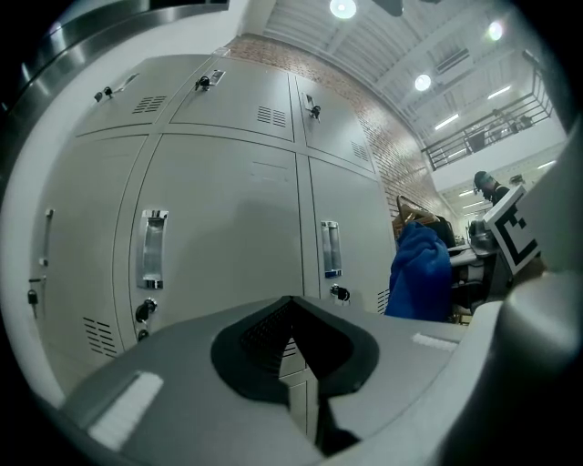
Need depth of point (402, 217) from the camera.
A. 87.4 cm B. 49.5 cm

A.

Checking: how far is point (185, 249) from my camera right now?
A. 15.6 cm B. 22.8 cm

A.

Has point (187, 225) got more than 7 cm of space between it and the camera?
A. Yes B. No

A.

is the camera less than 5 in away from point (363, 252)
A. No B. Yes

A.

